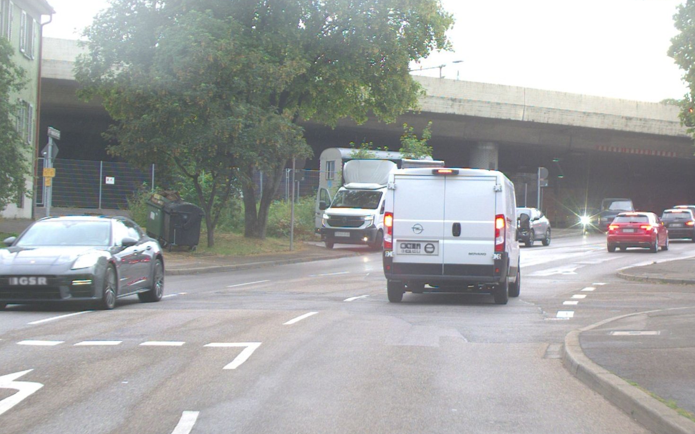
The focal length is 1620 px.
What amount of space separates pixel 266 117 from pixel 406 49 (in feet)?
25.1

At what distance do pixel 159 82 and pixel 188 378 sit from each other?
34134 mm

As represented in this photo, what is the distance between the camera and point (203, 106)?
47.0m

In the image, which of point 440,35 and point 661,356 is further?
point 440,35

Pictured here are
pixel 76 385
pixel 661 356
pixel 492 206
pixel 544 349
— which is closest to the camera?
pixel 76 385

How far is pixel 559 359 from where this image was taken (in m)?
17.4

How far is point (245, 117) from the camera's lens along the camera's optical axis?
47808 millimetres

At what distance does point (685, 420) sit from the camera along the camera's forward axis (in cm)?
1122

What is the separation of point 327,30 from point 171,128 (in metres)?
6.18

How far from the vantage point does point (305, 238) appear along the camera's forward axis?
57.8 m

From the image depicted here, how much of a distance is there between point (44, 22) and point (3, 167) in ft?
49.2

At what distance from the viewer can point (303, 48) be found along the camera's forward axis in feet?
167

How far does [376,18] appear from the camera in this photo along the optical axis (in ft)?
168

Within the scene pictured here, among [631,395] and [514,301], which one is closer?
[631,395]

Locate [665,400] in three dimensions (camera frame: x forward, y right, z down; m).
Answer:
(12.34, 2.42, 1.39)

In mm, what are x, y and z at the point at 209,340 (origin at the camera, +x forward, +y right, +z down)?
(19141, -1622, 1443)

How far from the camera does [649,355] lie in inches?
645

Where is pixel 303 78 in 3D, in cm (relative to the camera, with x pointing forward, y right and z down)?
(4801, -130, -406)

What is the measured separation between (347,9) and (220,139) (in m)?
6.41

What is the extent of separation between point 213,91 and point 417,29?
9.89 metres

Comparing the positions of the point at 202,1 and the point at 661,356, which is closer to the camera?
the point at 661,356

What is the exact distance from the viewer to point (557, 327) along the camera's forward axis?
72.9 ft

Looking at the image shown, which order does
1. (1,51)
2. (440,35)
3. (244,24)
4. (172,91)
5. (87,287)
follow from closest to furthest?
(87,287)
(1,51)
(172,91)
(244,24)
(440,35)
